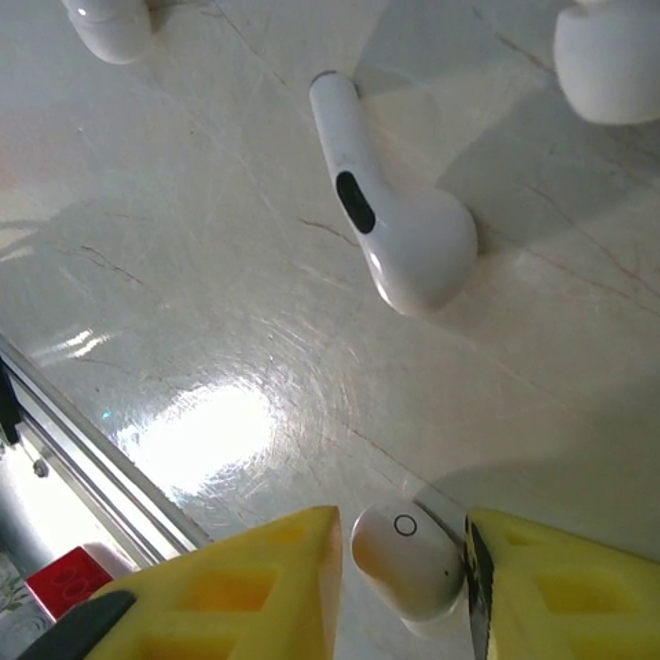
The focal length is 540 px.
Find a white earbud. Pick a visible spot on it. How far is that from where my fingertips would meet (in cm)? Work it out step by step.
Where the fingertips would meet: at (405, 535), depth ≈ 9.3 cm
White earbud: at (406, 561), depth ≈ 8.9 cm
Forward = object depth - fingertip depth = 8.9 - 9.3 = -0.4 cm
Right of the fingertips ≈ 0.0 cm
Down from the fingertips ≈ 0.3 cm
Straight-line distance = √(forward² + right² + down²) = √((-0.4)² + 0.0² + 0.3²) = 0.5 cm
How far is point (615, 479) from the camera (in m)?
0.07
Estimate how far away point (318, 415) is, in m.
0.11
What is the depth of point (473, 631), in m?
0.09
